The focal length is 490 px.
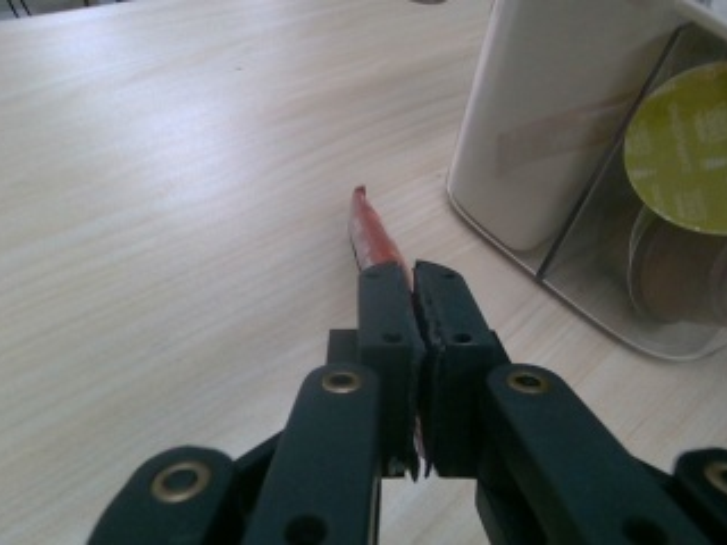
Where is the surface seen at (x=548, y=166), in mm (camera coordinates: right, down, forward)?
(73, -42, 195)

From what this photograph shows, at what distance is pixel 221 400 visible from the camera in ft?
0.569

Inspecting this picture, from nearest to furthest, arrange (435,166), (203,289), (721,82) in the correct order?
(721,82) → (203,289) → (435,166)

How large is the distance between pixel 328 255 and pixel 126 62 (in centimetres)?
20.5

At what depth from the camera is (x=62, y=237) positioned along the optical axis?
0.694 feet

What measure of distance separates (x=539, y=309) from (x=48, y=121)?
0.270 m

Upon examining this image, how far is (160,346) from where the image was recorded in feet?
0.604

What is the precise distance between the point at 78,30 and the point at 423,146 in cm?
25.0

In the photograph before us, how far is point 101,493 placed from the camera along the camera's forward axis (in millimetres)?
149

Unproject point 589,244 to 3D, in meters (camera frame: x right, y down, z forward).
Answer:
(0.092, -0.012, 0.202)

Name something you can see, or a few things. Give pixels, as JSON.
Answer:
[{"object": "red sachet", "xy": [373, 235]}]

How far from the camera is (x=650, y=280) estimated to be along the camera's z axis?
0.632 feet

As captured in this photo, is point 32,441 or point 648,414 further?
point 648,414

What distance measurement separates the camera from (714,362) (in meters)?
0.212

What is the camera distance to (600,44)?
159 mm

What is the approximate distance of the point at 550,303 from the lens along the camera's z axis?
0.222m

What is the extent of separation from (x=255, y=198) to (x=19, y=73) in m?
0.179

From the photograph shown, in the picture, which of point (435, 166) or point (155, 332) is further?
point (435, 166)
